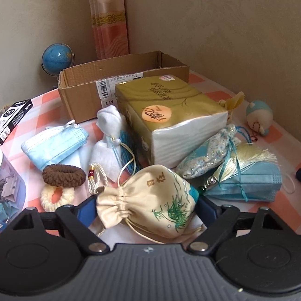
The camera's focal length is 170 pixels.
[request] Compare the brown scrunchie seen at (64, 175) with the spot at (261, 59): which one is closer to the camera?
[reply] The brown scrunchie seen at (64, 175)
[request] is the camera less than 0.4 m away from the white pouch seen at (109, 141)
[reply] Yes
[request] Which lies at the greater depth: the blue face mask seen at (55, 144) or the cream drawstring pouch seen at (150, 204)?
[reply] The blue face mask
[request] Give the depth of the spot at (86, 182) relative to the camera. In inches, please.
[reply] Around 7.2 in
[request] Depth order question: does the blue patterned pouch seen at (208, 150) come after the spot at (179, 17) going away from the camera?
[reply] No
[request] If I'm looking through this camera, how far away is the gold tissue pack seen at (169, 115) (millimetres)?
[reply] Around 164 mm
